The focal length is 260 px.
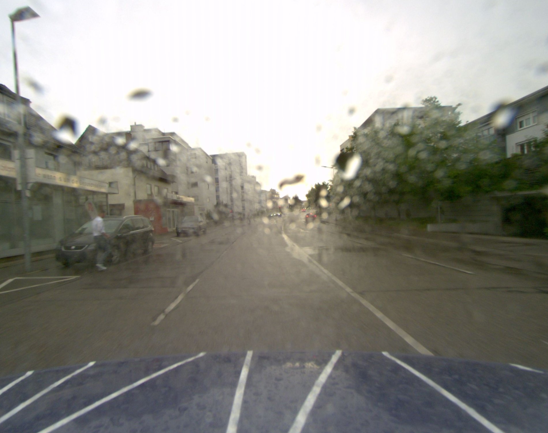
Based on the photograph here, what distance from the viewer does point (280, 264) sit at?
909cm

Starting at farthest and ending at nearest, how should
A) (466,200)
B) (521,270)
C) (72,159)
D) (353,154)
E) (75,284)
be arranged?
(353,154), (466,200), (72,159), (521,270), (75,284)

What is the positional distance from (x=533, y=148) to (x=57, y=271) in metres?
17.0

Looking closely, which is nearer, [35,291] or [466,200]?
[35,291]

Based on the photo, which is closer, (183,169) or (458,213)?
(458,213)

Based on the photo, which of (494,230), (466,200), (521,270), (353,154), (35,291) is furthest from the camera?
(353,154)

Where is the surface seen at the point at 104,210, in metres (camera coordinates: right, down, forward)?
(-11.09, -0.39, 16.22)

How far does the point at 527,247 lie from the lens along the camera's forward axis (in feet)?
35.7

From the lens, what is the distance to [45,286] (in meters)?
6.43

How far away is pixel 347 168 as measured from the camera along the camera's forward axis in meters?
35.2

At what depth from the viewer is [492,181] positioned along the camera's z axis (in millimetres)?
17920

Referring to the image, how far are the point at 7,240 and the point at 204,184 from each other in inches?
1655

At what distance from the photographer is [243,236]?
2034cm

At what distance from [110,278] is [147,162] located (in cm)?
2297

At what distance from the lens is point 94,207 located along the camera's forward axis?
14009mm

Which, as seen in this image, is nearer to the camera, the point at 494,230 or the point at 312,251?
the point at 312,251

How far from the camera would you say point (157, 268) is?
28.3 feet

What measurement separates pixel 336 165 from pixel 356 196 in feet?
20.5

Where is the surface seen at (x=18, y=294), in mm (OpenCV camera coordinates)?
(-6086, 1843, 5704)

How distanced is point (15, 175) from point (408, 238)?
1757 centimetres

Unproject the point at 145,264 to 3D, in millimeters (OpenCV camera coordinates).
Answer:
(-4871, 1809, 9528)

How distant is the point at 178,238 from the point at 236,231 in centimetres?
731

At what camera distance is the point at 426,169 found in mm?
17449
